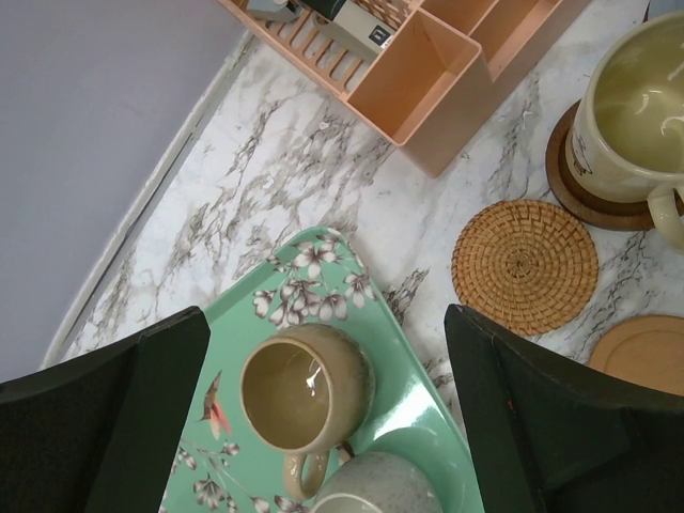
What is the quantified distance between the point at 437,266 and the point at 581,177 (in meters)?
0.134

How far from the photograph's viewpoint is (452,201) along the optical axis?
36.1 cm

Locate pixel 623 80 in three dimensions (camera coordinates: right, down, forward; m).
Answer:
(0.156, -0.102, 0.233)

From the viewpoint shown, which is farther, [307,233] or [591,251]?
[307,233]

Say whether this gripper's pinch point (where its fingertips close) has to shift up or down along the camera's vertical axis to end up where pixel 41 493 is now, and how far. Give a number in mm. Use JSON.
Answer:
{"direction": "down", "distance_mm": 20}

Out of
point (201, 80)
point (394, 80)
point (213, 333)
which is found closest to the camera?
point (394, 80)

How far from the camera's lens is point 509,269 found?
0.331 meters

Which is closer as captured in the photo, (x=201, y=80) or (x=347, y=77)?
(x=347, y=77)

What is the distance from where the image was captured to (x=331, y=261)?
1.333 ft

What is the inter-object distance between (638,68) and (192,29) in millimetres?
437

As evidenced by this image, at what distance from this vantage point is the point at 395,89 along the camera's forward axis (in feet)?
1.133

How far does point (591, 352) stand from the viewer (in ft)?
0.997

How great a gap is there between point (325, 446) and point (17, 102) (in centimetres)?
42.7

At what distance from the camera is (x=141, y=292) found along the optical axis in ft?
1.758

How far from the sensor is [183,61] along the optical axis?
48.2 cm

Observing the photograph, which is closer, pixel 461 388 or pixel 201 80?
pixel 461 388

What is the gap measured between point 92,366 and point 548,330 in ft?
1.005

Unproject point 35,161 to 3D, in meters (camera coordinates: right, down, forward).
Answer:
(-0.333, -0.108, 0.445)

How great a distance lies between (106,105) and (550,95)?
44.7 centimetres

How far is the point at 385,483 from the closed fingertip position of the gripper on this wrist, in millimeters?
203

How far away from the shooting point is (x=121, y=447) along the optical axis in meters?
0.091

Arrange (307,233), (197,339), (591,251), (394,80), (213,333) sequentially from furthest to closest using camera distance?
(213,333), (307,233), (394,80), (591,251), (197,339)

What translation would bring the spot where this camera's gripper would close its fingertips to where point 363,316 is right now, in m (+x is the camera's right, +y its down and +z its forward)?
(0.024, 0.032, 0.236)

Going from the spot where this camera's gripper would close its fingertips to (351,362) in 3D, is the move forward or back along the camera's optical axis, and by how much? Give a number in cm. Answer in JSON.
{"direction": "forward", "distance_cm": 17.0}

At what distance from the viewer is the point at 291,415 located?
35.6 cm

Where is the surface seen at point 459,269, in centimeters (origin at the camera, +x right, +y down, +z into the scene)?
(9.4, 0.6, 34.8)

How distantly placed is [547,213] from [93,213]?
52.6 cm
